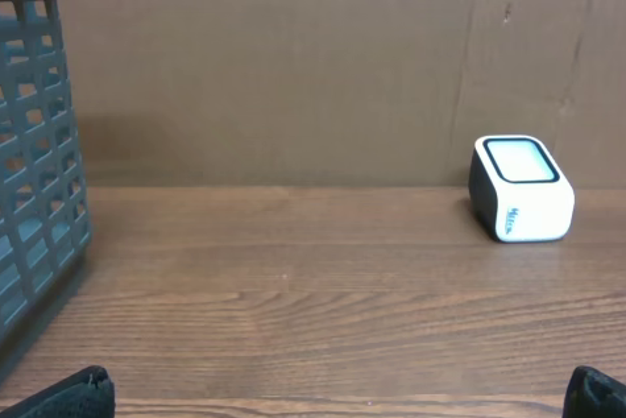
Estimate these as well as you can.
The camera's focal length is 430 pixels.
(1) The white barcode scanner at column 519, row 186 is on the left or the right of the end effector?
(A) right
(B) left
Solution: A
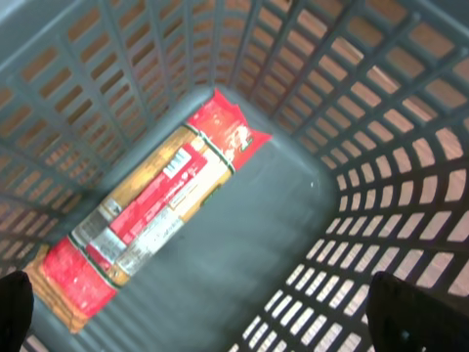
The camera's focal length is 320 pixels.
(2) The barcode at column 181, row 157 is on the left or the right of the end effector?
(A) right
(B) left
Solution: B
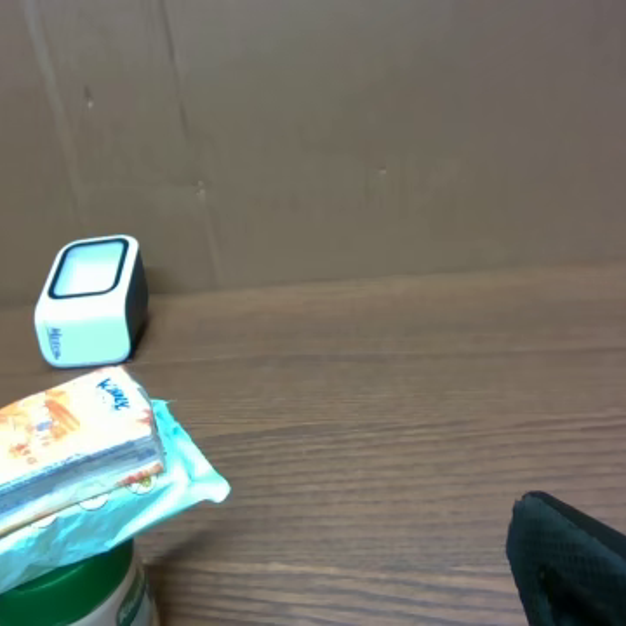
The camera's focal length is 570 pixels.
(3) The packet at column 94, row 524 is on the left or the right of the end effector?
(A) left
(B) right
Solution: A
